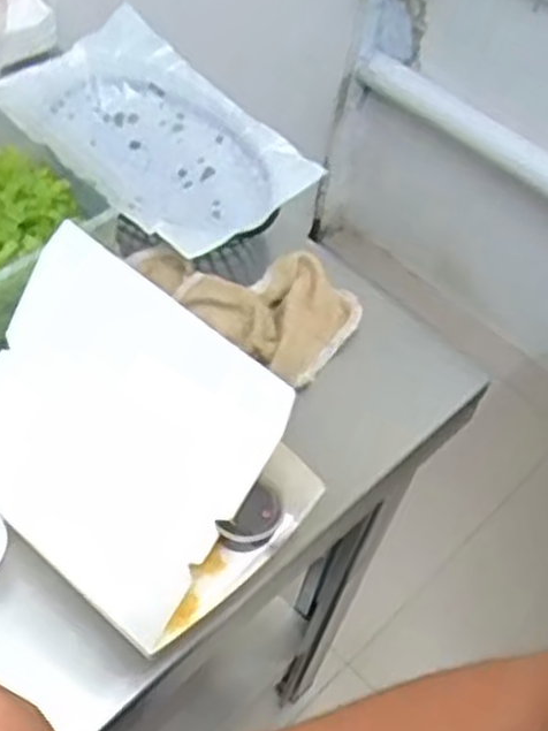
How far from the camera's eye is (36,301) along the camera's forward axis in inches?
18.81

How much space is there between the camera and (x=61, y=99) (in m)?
0.73

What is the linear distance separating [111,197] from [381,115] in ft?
2.87

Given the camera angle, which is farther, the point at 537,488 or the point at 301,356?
the point at 537,488

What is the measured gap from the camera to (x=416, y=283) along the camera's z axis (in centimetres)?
166.4

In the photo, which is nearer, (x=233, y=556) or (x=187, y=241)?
(x=233, y=556)

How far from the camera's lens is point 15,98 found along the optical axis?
0.69 meters

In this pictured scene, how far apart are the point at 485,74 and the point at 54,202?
0.80 metres

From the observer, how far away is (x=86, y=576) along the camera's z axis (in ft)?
1.60

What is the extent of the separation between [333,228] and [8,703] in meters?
1.37

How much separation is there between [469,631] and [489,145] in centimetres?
86.2

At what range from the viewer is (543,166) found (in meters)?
1.32

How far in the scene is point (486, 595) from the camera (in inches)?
65.89

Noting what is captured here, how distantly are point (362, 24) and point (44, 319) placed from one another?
3.193 feet

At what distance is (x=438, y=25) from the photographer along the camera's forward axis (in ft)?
4.14

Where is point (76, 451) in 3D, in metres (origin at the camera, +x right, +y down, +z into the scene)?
(-0.107, 0.047, 0.488)

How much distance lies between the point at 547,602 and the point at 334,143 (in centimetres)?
90.0

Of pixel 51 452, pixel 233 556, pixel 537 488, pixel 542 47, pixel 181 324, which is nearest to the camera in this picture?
pixel 181 324

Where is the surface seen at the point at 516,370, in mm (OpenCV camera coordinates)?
(388, 9, 1487)

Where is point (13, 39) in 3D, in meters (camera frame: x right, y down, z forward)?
(-0.221, -0.276, 0.776)

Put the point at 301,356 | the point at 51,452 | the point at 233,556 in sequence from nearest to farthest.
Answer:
1. the point at 51,452
2. the point at 233,556
3. the point at 301,356

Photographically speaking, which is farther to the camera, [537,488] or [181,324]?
[537,488]

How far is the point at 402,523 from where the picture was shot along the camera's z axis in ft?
5.40
